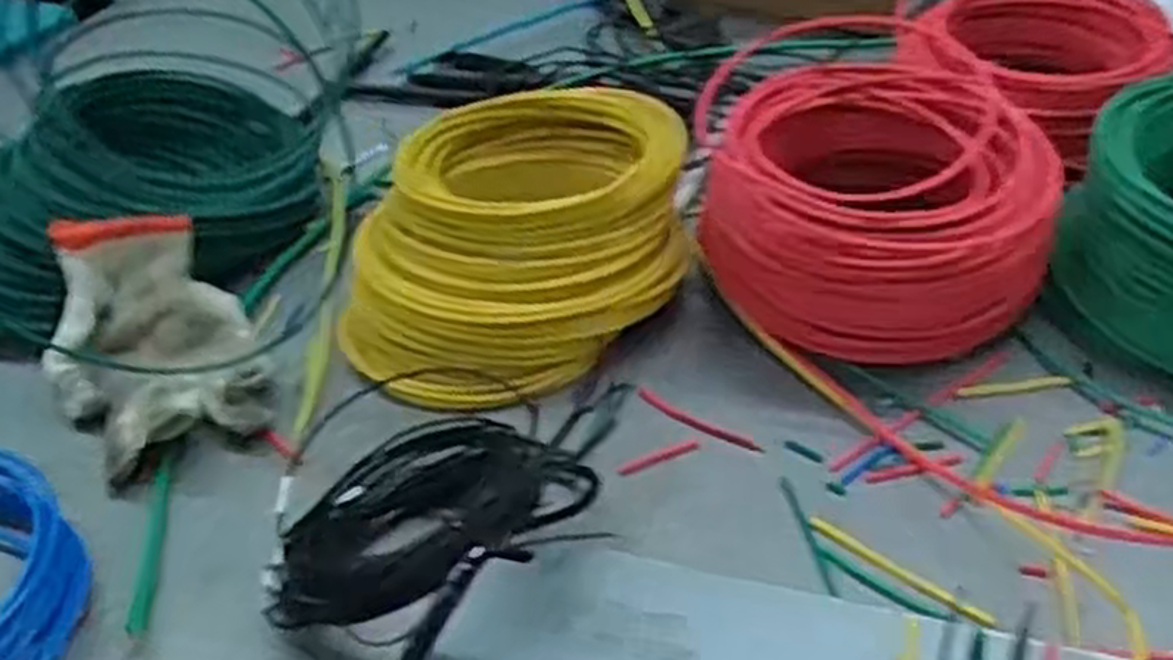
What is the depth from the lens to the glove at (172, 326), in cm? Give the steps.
Edge pixels: (118, 217), (118, 491)
Actual size across the view ≈ 15.1 cm
Apparent size = 491 - 217 = 274 px
Focal length ≈ 1170 px
Distance from the camera = focal length × actual size / apparent size = 1170 × 15.1 / 274 = 64.5 cm
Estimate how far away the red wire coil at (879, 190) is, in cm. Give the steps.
Edge pixels: (704, 183), (1065, 183)
Actual size across the view ≈ 19.7 cm
Apparent size = 1065 - 704 = 361 px
Distance from the camera = focal length × actual size / apparent size = 1170 × 19.7 / 361 = 63.8 cm
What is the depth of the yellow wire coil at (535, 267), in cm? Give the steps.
Edge pixels: (353, 247), (689, 247)
Actual size across the view ≈ 18.9 cm
Apparent size = 689 - 353 = 336 px
Distance from the camera = focal length × actual size / apparent size = 1170 × 18.9 / 336 = 65.8 cm
